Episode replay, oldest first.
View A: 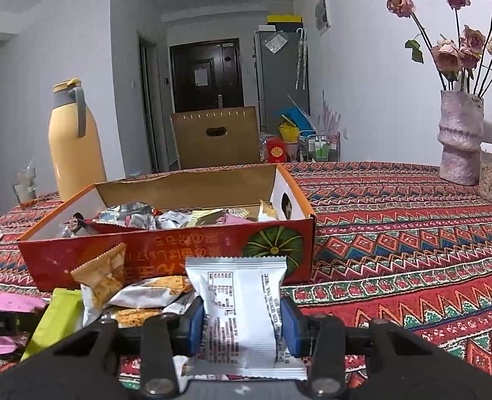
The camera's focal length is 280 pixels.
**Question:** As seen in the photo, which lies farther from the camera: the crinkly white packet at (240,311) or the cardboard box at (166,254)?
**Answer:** The cardboard box

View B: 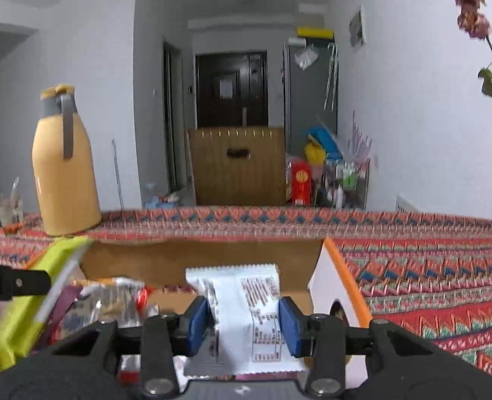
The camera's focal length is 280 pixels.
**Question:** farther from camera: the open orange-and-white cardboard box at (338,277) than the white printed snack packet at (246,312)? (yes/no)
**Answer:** Yes

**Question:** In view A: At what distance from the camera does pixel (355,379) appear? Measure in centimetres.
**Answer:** 15.2 centimeters

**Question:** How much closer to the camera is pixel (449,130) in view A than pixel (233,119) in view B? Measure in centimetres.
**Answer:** 417.7 centimeters

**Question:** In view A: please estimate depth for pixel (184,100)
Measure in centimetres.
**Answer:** 477.4 centimeters

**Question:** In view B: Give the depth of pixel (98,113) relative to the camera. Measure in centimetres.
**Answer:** 257.7 centimeters

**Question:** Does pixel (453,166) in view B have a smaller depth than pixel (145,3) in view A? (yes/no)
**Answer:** Yes

